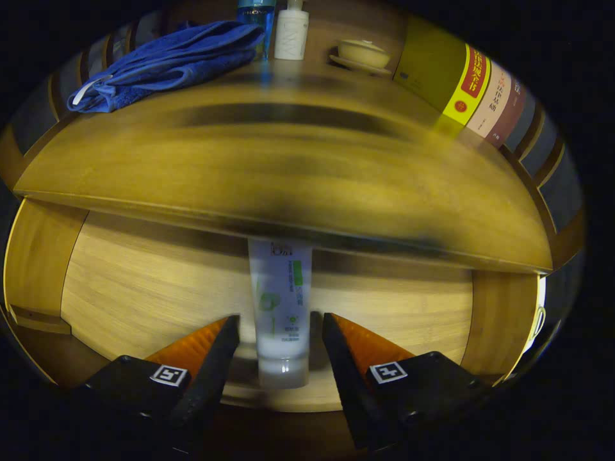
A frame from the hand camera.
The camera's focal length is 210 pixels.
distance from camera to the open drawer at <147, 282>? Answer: 5.0 inches, roughly.
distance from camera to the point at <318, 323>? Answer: 5.7 inches, roughly.
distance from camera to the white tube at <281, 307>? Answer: 4.4 inches, roughly.
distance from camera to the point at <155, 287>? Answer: 5.0 inches, roughly.
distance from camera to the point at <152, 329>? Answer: 4.5 inches, roughly.
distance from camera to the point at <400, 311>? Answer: 6.4 inches, roughly.
